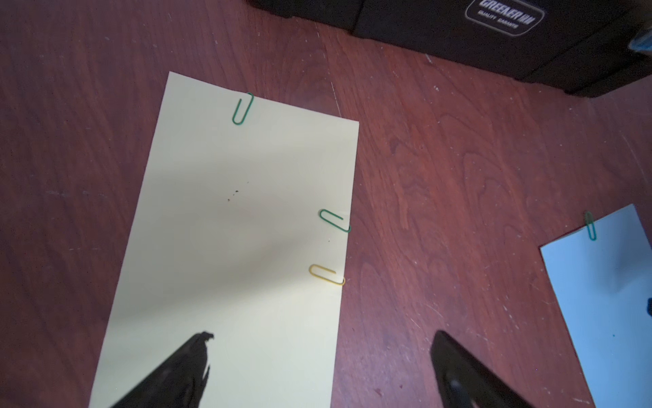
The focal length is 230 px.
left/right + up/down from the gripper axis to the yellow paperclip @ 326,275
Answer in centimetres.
right by 0.4 cm; down by 3.3 cm
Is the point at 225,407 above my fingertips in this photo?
no
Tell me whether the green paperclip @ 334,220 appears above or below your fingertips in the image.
above
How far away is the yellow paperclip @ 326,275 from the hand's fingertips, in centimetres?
8.0 cm
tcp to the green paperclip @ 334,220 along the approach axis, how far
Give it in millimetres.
97 mm
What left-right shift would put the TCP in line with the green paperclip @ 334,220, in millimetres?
right by 10 mm
